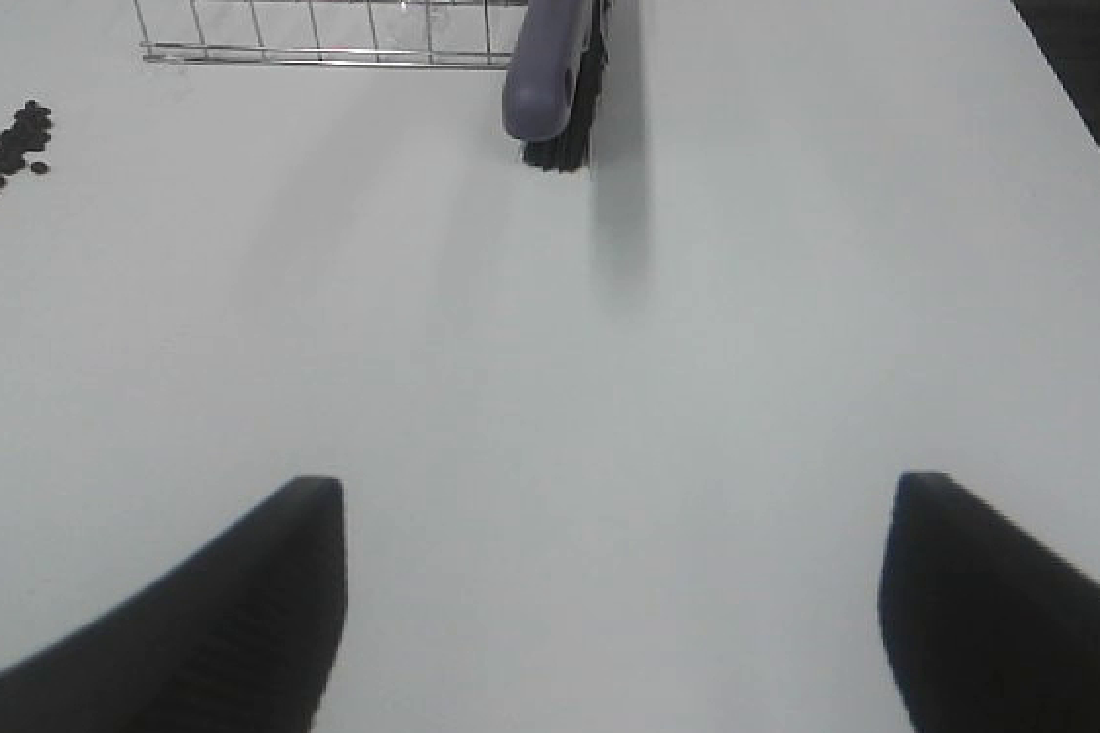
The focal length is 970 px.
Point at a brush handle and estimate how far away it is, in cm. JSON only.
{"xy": [542, 77], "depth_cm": 41.6}
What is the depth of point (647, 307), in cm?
48.6
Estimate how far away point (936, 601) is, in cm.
10.5
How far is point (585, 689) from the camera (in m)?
0.350
